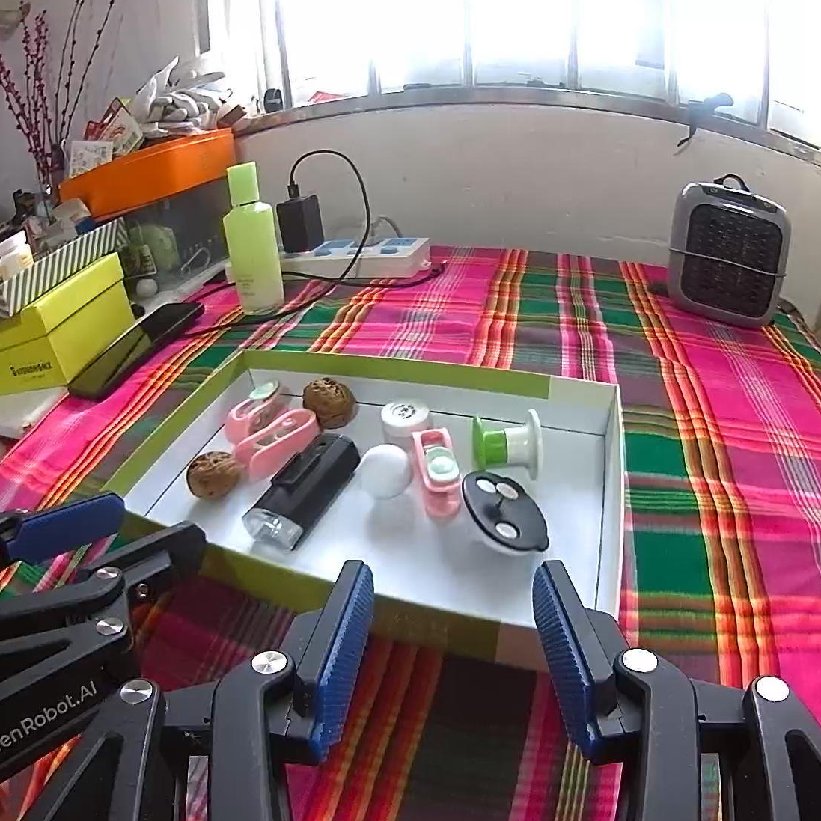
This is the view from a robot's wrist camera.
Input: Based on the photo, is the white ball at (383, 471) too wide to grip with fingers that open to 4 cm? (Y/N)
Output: N.
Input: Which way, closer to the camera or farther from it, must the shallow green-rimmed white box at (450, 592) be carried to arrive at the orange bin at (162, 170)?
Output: farther
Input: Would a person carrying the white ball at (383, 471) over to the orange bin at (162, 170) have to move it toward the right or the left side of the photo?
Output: left
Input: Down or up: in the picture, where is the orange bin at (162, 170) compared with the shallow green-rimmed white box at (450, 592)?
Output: up
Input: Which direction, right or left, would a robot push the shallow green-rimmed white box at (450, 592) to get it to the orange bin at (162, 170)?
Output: left
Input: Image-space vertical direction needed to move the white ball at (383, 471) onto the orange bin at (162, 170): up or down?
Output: up
